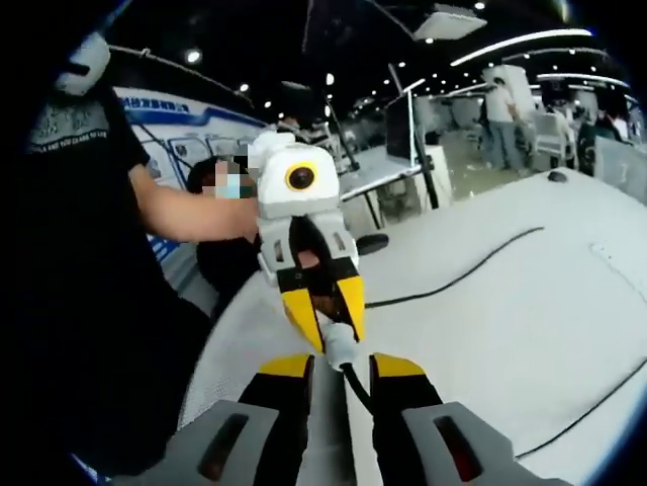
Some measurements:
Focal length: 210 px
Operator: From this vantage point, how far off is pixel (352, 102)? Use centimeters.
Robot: 382.1 centimeters.
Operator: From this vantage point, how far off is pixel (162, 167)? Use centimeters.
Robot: 122.3 centimeters.
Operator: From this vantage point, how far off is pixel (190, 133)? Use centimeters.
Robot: 162.9 centimeters.
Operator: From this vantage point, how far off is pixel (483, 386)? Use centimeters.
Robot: 17.5 centimeters.
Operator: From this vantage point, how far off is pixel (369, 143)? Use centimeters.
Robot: 417.2 centimeters.
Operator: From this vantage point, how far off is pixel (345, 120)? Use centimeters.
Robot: 405.5 centimeters.
